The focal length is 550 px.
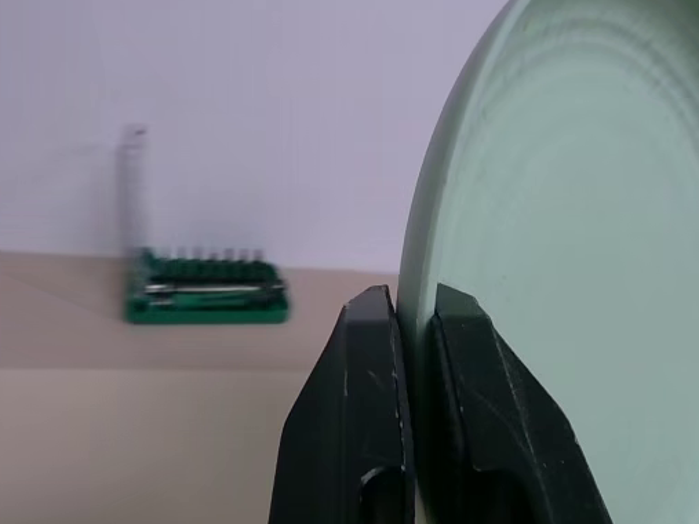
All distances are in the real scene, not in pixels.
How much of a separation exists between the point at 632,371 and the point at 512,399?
105 mm

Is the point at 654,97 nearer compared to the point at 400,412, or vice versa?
the point at 400,412

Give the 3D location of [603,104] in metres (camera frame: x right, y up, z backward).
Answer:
(0.067, 0.042, -0.142)

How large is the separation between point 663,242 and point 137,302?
0.447 metres

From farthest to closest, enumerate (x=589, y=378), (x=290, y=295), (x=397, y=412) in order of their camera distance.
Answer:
(x=290, y=295) > (x=589, y=378) > (x=397, y=412)

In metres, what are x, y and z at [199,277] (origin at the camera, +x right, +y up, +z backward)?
(-0.150, -0.016, -0.548)

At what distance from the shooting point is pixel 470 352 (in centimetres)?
7.2

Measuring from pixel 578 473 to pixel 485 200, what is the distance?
0.071 meters

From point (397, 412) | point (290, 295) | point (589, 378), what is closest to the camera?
point (397, 412)

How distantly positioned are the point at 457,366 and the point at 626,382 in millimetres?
104

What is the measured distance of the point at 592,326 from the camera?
0.465ft

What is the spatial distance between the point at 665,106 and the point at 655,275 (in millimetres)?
50

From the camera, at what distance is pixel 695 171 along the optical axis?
0.555 feet

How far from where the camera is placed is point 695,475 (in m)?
0.169

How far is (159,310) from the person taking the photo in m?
0.497

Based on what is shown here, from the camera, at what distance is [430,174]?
0.282 ft

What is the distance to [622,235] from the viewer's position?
0.150 m

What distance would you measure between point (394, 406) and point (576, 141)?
10.2 cm

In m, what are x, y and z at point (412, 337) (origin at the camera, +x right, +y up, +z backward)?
(0.009, -0.011, -0.080)

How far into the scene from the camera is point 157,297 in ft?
1.668

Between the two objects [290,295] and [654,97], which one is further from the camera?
[290,295]

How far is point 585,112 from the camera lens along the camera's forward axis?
0.455 feet

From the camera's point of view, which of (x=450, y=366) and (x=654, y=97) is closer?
(x=450, y=366)
